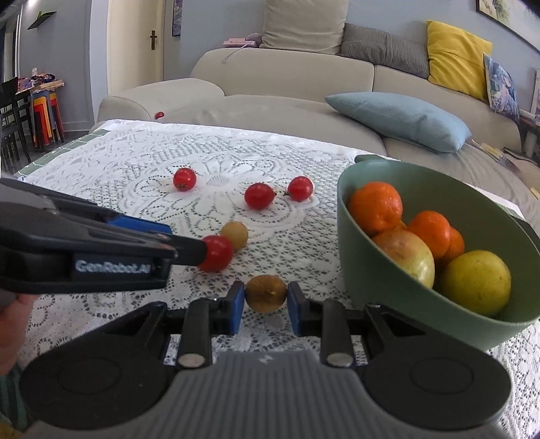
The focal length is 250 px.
**Question:** Could you tell me how far apart the small brown-gold fruit at (266, 293) and the green bowl at (371, 280) really are? Use cm.
**Answer:** 5.9

**Question:** Could you tell me how far apart the surface at (204, 288) and the surface at (312, 253) really are? Use cm.
**Answer:** 10.3

**Question:** Could you tell me how far apart the surface at (300, 427) and the surface at (229, 246) really are? Use cm.
**Answer:** 17.1

